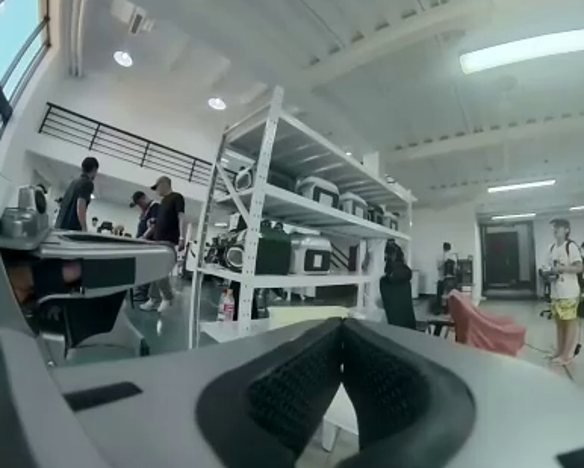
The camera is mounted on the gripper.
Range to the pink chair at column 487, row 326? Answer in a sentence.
The depth is 1.4m.
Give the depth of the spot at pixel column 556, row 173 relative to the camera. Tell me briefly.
Somewhere near 2.3m.
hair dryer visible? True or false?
false
